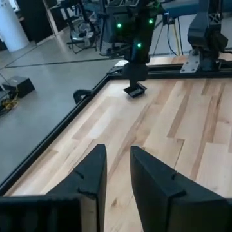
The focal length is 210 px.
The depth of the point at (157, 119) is 0.57 m.
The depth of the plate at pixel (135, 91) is 0.70 m.
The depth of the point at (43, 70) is 4.01 m.
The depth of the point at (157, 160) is 0.09 m.
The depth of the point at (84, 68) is 3.53 m.
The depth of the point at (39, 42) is 5.44 m.
